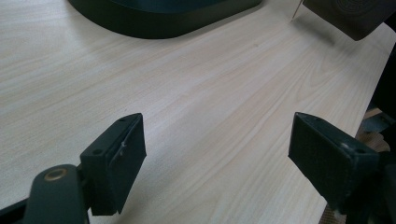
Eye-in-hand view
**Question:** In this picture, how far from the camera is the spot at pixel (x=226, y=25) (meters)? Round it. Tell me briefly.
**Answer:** That's 0.24 m.

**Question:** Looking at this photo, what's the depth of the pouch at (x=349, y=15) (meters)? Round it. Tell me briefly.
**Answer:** Maybe 0.26 m.

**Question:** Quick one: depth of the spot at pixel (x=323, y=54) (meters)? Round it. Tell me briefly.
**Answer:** Roughly 0.29 m from the viewpoint.

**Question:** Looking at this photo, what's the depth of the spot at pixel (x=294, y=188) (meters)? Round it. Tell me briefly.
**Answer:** 0.16 m from the camera.

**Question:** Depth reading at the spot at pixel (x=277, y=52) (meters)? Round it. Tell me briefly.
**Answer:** It's about 0.25 m away.

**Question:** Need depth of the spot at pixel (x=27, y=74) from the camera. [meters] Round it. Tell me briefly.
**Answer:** I'd say 0.14 m.

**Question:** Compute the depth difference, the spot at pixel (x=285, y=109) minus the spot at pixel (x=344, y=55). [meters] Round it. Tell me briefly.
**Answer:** Something like -0.10 m.

